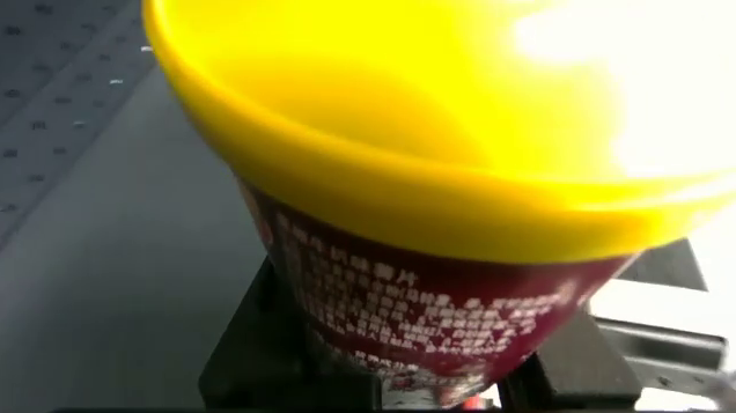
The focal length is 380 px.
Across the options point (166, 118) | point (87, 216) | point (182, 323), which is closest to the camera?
point (182, 323)

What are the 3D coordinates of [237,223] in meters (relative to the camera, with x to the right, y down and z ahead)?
(-0.090, 0.012, 0.265)

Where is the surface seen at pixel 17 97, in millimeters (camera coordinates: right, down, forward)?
(-220, -68, 240)

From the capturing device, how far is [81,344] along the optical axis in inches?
8.42

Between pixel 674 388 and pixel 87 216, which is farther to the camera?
pixel 674 388

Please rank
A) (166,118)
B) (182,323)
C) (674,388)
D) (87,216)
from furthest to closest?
1. (674,388)
2. (166,118)
3. (87,216)
4. (182,323)

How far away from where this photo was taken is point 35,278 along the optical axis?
23.4 cm

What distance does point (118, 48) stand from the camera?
317 mm

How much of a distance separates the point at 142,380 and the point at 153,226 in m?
0.101

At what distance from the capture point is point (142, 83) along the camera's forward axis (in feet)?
1.151

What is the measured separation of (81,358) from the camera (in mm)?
210

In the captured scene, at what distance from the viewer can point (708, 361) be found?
0.402 metres

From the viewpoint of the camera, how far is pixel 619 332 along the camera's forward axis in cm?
41.0

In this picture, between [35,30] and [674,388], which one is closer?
[35,30]

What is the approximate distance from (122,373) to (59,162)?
16.6cm

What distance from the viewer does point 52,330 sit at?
0.217 metres

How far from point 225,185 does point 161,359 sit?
0.411ft

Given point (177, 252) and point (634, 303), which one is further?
point (634, 303)

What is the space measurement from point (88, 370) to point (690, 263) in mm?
590

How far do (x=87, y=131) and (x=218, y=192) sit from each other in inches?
4.69

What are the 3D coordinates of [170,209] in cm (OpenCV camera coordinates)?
(-14.0, 0.3, 26.9)

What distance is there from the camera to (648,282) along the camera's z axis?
438 mm

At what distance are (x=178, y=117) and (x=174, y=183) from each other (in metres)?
0.076
